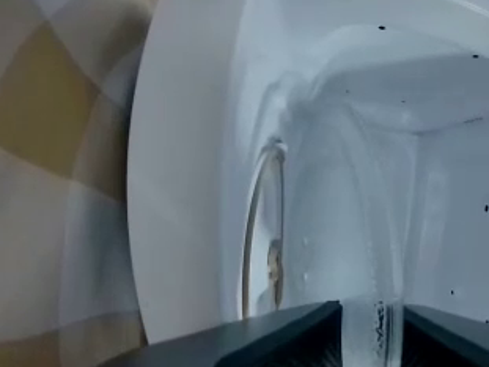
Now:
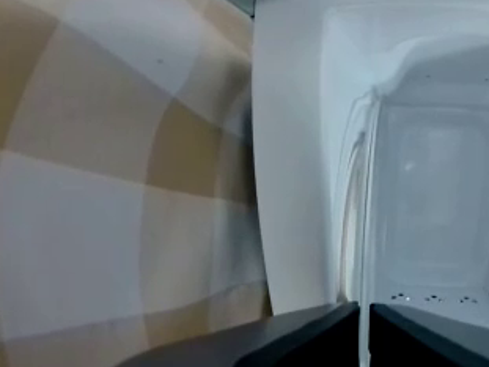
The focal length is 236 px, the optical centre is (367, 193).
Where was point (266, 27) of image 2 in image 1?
out of view
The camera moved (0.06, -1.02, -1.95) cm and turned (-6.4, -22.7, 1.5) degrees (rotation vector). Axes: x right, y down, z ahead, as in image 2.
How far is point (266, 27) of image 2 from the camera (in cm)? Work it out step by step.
Same point in image 1: out of view, so can't triangulate
Estimated depth ≈ 7.3 cm
